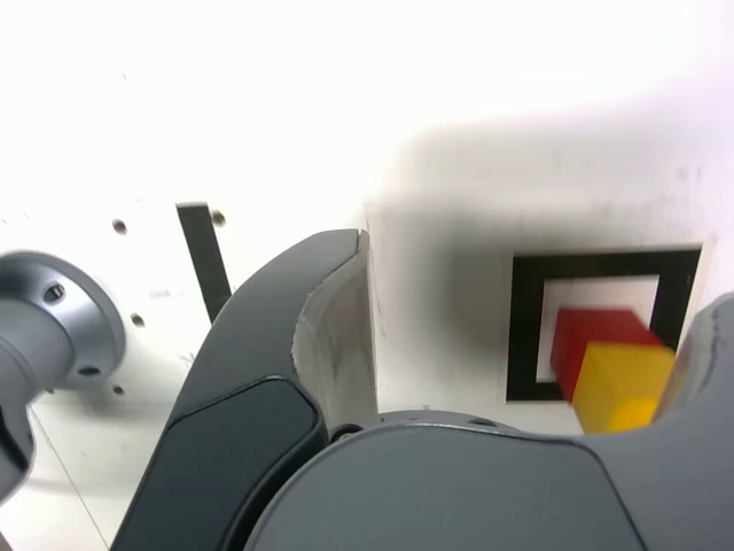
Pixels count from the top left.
Point (198, 437) lies at roughly 7 cm from the camera.
From where the picture was taken, point (100, 468) is about 37 cm away.
The camera is separated from point (305, 234) by 26 cm.
In this image, the depth of point (174, 321) is roughly 30 cm.
The z-distance from the camera to point (98, 338) is 29 cm.
Relative to the camera, point (294, 25) sits at a depth of 21 cm.
